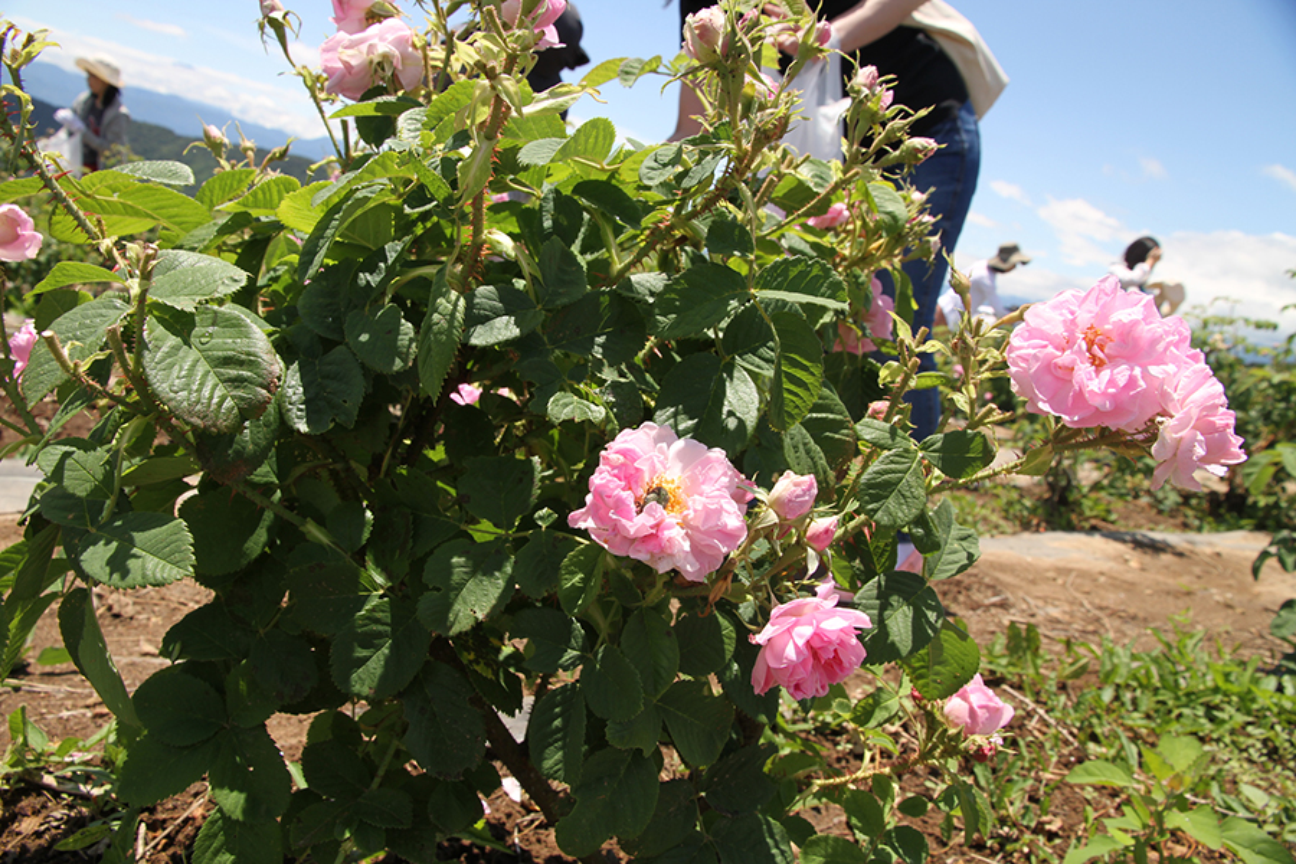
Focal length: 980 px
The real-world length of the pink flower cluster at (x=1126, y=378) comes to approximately 4.3 in.
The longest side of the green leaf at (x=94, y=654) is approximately 2.5 in.
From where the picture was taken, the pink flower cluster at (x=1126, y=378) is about 15.9 in away.
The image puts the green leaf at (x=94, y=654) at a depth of 16.3 in.
